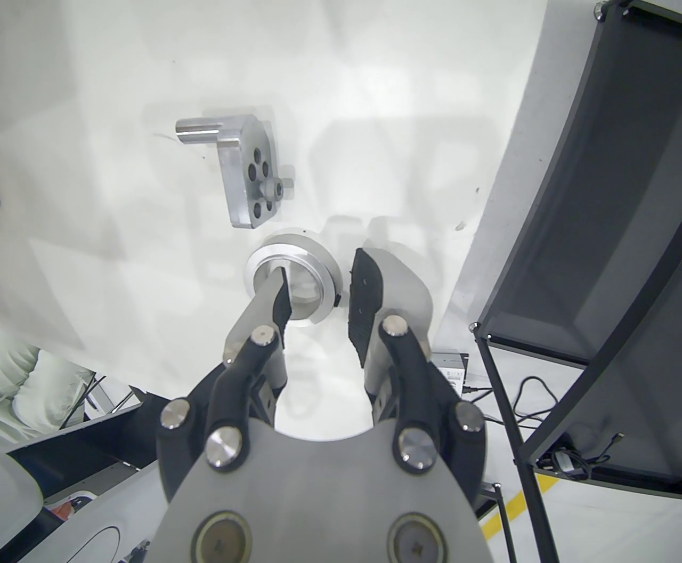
Q: Depth reading at the point at column 144, row 448?
A: 0.547 m
Q: Say the depth of the drilled bracket at column 248, row 176.
A: 0.101 m
Q: Which has the larger depth value, the point at column 323, row 112 or the point at column 446, row 488?
A: the point at column 323, row 112
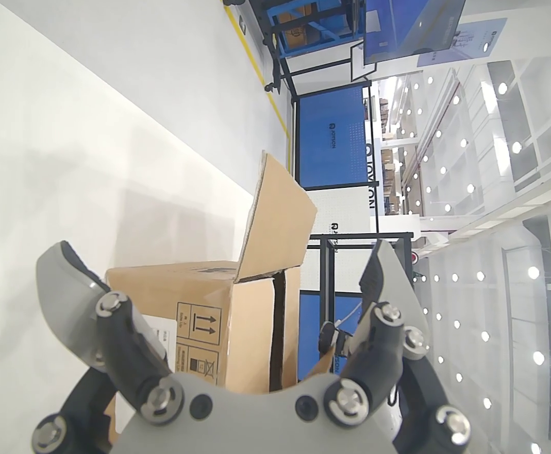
Q: Depth reading at the box at column 198, row 308?
A: 0.227 m
Q: Say the depth of the point at column 191, row 194.
A: 0.417 m
Q: Which has the larger depth value, the point at column 72, row 99 or the point at column 241, row 146?
A: the point at column 241, row 146
